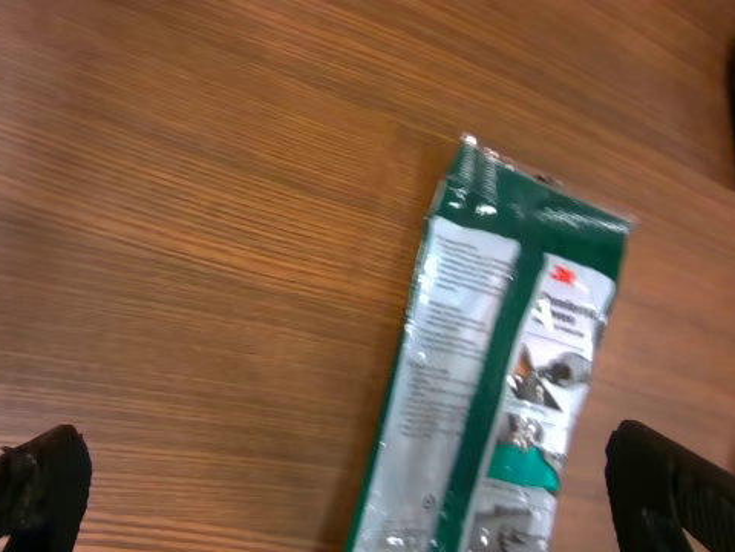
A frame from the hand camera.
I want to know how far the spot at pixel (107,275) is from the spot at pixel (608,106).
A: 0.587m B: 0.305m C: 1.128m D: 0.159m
B: 0.305m
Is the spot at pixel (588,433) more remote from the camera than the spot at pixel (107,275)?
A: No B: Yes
B: Yes
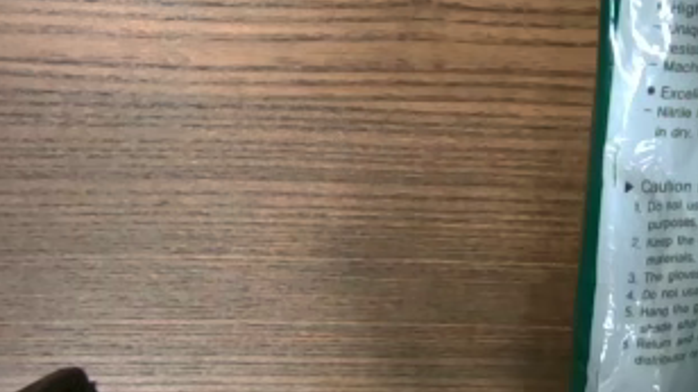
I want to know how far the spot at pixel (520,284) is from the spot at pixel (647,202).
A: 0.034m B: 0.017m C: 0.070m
A: 0.034m
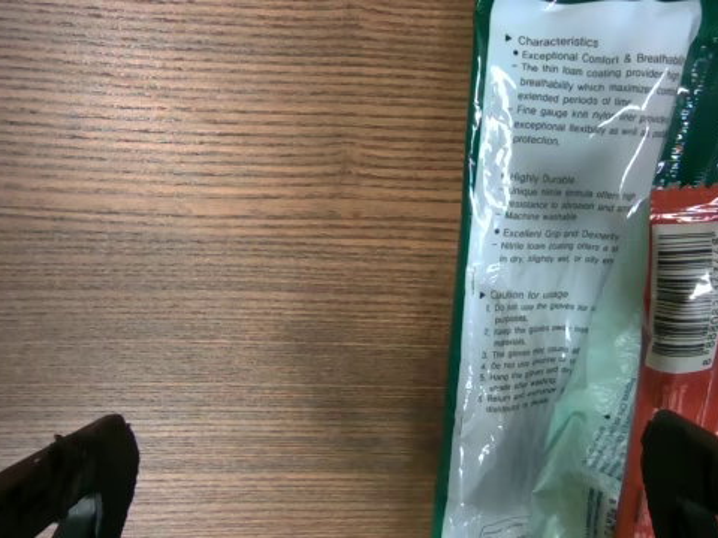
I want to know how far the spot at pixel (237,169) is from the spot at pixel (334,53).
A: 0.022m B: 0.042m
B: 0.042m
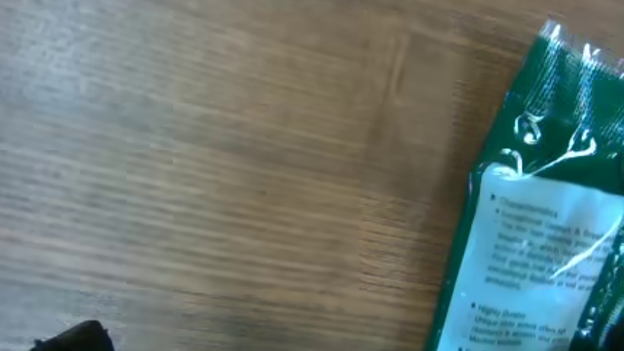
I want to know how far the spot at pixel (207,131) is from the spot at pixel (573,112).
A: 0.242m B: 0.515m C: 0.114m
C: 0.114m
